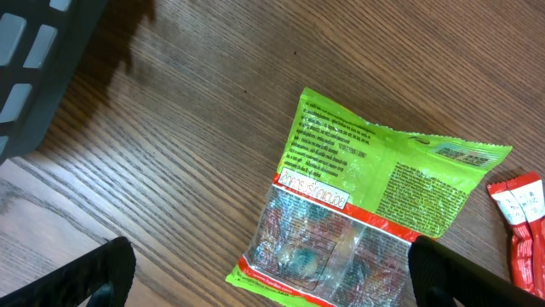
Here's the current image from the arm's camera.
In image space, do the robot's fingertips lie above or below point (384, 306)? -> above
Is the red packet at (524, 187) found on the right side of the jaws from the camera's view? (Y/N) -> Y
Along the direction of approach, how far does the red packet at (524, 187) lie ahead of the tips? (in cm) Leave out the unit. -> 10.1
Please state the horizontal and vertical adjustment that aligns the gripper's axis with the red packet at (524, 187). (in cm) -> right: 18.7; down: 3.9
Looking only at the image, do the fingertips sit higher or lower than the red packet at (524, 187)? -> lower
